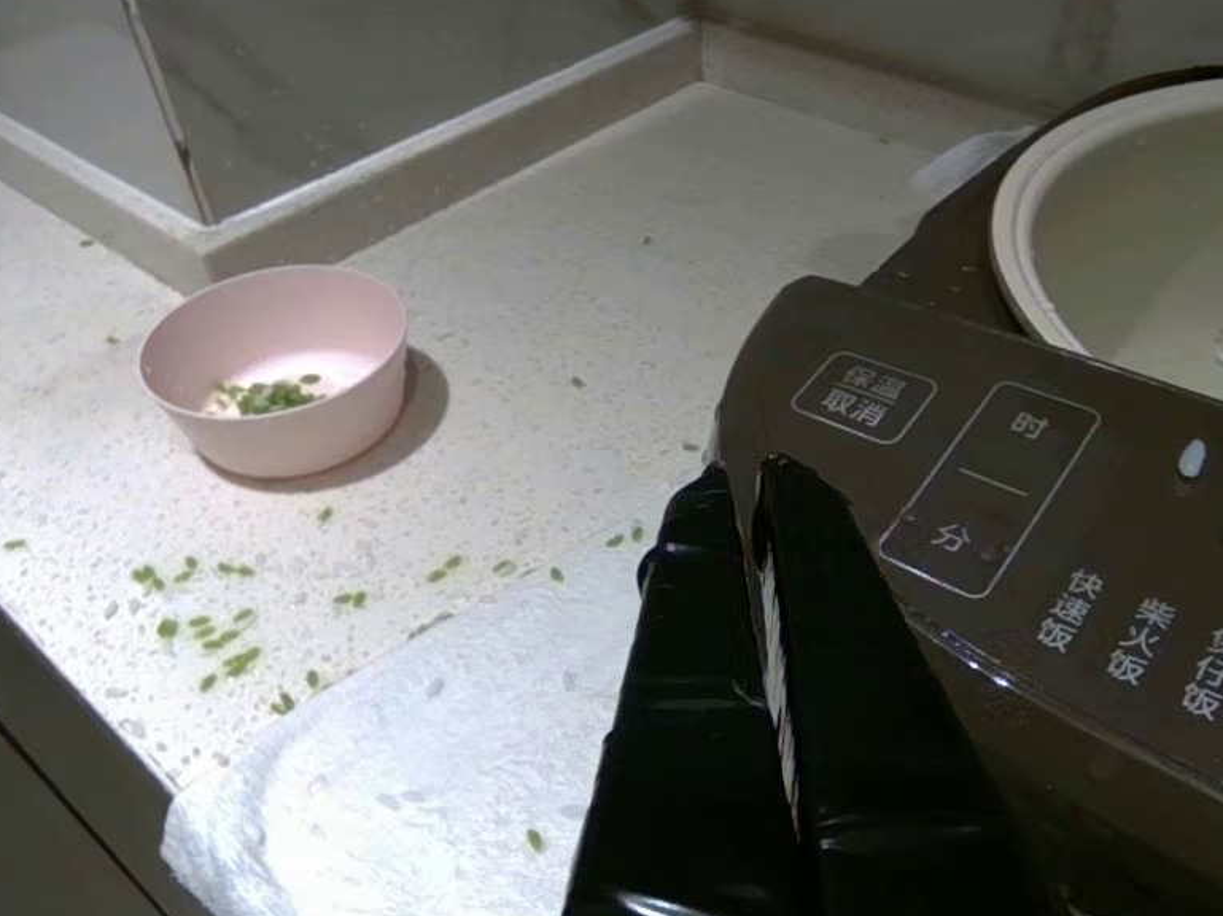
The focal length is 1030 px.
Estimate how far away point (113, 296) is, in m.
0.565
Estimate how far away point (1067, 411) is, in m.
0.176
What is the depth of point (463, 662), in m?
0.378
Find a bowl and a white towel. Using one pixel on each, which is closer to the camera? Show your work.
Bowl: at (298, 326), depth ≈ 50.7 cm
White towel: at (361, 862), depth ≈ 32.4 cm
Compare the depths: 32.4 < 50.7
Closer to the camera: white towel
